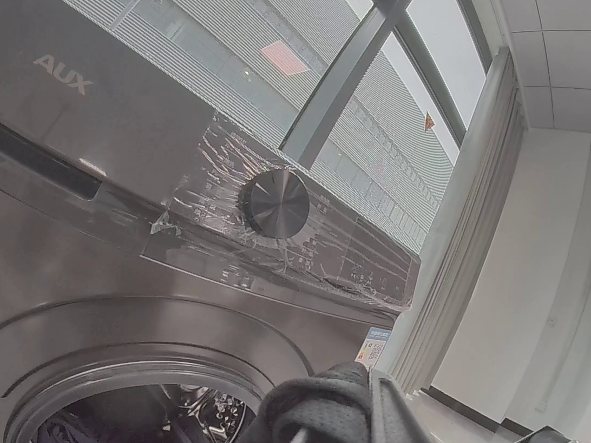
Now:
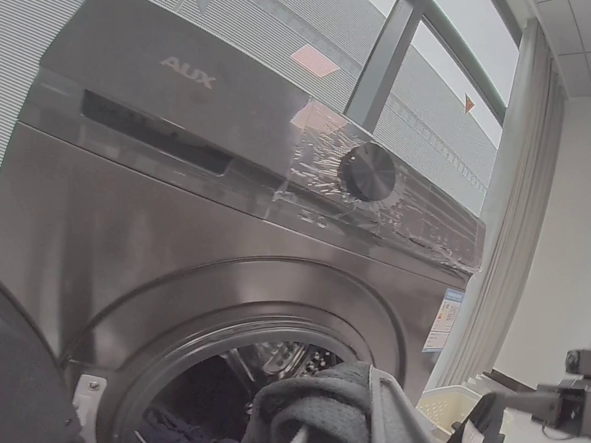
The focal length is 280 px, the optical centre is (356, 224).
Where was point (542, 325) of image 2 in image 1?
[481, 345]
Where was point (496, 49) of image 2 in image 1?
[463, 72]
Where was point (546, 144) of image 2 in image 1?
[501, 170]
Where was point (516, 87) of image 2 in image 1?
[478, 111]
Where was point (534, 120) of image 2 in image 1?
[492, 146]
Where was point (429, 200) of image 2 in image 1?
[354, 235]
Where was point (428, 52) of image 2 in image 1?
[397, 64]
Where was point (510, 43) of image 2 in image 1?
[479, 67]
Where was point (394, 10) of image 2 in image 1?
[367, 18]
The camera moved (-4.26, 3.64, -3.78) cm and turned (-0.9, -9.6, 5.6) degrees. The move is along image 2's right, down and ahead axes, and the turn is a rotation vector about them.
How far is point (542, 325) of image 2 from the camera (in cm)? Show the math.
Same point in image 1: (481, 345)
Lens distortion: too large to triangulate
Depth by eye ≈ 205.0 cm
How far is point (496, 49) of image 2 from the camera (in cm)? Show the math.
Same point in image 1: (463, 72)
Lens distortion: too large to triangulate
Depth by eye ≈ 169.0 cm
